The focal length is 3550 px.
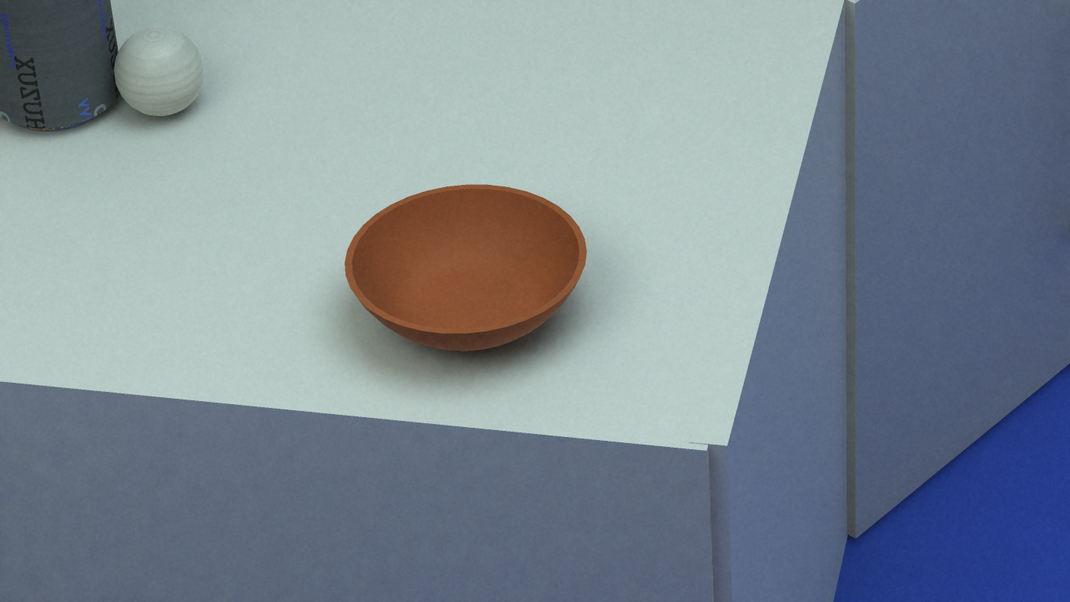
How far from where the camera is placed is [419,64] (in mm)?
1604

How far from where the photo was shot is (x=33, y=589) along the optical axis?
1.52m

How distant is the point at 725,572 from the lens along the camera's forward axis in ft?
4.69

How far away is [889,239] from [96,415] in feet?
1.51

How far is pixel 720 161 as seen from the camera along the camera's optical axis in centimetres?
153.4

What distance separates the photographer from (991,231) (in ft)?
5.93

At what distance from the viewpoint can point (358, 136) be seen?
1564 millimetres

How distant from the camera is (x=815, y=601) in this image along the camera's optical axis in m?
1.73

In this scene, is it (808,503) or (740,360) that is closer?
(740,360)

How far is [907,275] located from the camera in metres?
1.76

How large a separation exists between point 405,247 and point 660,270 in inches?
4.19

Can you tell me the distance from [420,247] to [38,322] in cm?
16.1

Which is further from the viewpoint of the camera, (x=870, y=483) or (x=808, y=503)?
(x=870, y=483)

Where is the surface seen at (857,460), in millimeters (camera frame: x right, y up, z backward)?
(163, -81, -1798)

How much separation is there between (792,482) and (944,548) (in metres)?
0.25

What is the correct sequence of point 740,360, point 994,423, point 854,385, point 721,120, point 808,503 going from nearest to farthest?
1. point 740,360
2. point 721,120
3. point 808,503
4. point 854,385
5. point 994,423

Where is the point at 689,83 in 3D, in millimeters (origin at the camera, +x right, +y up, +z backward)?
(69, 97, -1580)

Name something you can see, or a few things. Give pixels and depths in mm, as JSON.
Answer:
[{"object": "bowl", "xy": [466, 265], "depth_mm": 1480}]
